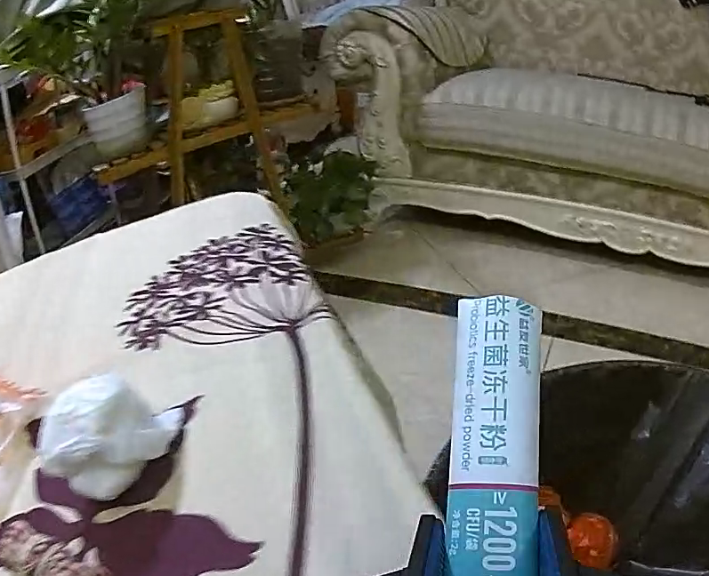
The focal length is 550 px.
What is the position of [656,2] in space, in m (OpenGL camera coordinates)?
(0.961, 1.082, -1.540)

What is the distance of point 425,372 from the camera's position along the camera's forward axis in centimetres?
115.9

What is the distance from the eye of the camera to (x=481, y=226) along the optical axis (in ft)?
5.547

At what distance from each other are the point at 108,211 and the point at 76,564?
145.2 centimetres

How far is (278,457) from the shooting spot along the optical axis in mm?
186

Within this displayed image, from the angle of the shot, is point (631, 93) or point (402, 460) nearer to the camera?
point (402, 460)

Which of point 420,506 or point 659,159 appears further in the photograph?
point 659,159

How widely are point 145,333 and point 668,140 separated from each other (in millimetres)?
1342

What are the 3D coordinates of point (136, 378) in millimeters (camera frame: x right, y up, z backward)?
(-103, -36, -238)

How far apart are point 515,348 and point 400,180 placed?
5.082 ft

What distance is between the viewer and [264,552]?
0.503ft

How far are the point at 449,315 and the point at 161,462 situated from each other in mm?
1178

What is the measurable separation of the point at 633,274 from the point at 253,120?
3.606ft

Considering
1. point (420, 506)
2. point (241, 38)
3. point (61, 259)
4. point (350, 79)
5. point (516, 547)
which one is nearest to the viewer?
point (516, 547)

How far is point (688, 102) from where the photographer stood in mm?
1289

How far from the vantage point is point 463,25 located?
70.32 inches

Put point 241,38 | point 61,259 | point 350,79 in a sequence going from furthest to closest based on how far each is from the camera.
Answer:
point 350,79, point 241,38, point 61,259

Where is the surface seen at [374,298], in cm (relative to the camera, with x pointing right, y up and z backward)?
(5.3, -2.7, -142.1)

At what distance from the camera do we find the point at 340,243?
1.526 metres

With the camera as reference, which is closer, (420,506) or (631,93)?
(420,506)

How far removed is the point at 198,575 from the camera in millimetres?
149

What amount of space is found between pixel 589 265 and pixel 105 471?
151.0 cm

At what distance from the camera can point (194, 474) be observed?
185 millimetres
